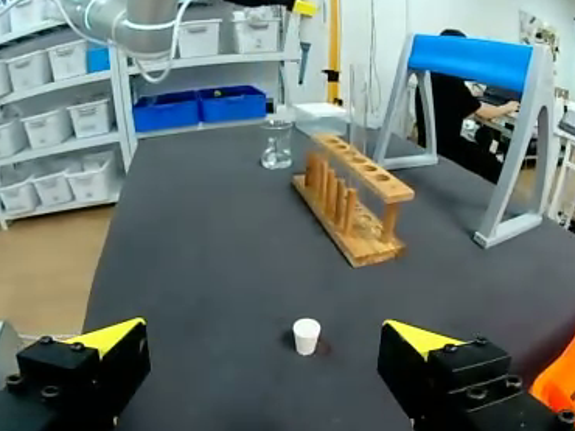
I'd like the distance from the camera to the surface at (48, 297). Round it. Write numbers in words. One hundred twenty-eight centimetres
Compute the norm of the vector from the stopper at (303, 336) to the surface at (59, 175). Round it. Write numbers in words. Two hundred seventeen centimetres
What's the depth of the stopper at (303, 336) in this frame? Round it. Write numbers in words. Twenty-four centimetres
